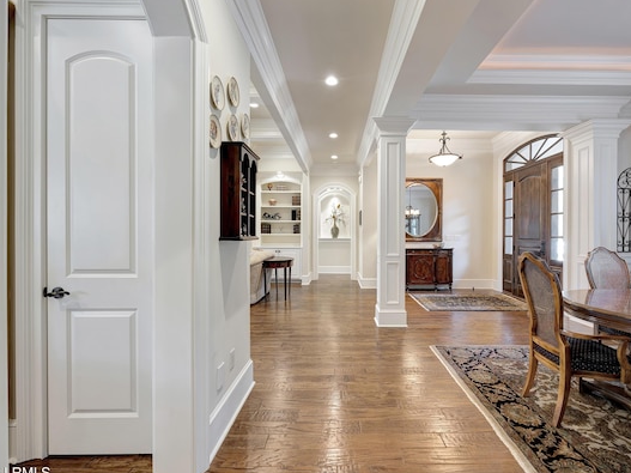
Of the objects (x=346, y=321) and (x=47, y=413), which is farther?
(x=346, y=321)

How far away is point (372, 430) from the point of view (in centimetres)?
205

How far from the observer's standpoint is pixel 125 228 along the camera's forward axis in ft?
6.25

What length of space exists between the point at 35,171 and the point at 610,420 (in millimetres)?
3545

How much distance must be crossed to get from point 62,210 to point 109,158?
35cm

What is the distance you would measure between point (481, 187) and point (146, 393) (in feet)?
23.9

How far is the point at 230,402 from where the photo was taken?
7.15ft

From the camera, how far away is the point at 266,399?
2490 millimetres

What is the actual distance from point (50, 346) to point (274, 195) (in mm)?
7037

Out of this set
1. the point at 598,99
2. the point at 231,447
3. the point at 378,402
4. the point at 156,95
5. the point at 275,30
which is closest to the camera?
the point at 156,95

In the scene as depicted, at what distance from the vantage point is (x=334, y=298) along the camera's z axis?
619cm

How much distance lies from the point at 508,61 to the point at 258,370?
398 cm

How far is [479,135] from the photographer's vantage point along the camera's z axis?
22.8ft

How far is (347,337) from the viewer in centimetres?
391

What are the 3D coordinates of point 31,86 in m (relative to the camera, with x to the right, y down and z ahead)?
(-1.41, -0.75, 1.87)

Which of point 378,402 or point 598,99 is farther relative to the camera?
point 598,99

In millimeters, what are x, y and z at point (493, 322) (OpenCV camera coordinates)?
(2365, 1139, 4463)

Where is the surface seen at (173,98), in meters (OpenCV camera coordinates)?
(-0.63, -0.62, 1.63)

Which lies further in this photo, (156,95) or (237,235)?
(237,235)

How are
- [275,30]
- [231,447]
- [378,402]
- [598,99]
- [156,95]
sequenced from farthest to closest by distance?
[598,99], [275,30], [378,402], [231,447], [156,95]

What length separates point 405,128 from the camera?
168 inches

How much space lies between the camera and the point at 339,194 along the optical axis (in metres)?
9.48

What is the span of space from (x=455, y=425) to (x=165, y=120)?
7.58 ft
